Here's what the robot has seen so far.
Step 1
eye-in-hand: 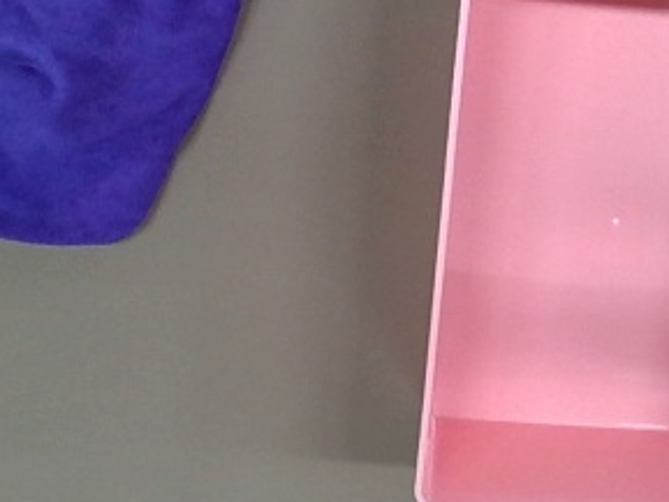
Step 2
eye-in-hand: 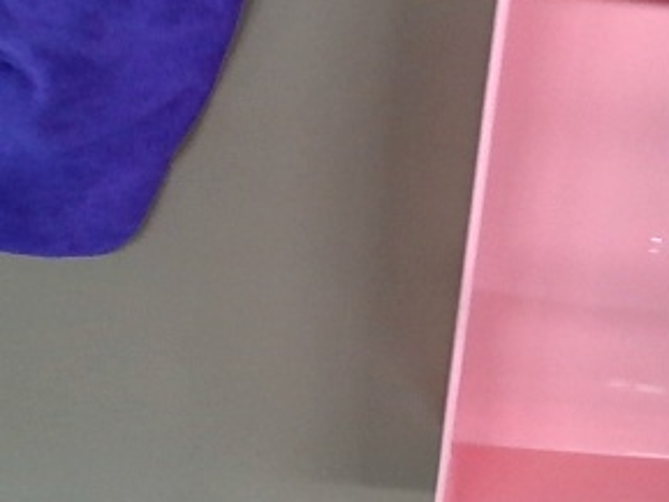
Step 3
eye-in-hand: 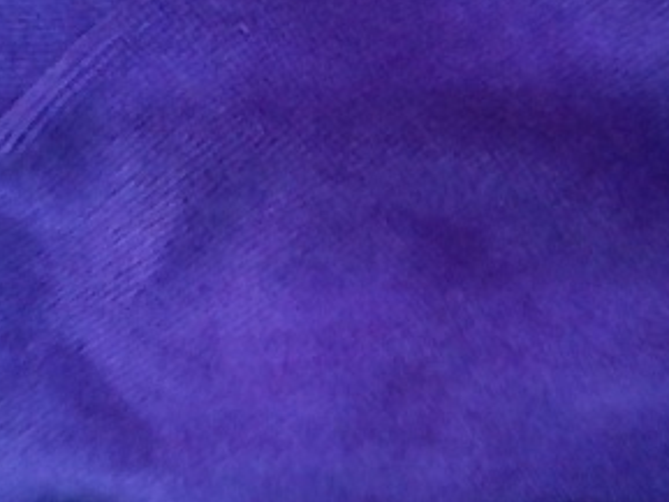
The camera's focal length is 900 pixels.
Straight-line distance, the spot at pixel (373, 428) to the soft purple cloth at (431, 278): one inch.
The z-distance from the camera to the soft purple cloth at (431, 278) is five inches.
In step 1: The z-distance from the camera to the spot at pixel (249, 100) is twenty-three inches.
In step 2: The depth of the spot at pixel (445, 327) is twenty-two inches.
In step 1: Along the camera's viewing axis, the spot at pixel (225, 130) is twenty-three inches out.
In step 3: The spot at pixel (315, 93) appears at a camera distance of five inches.
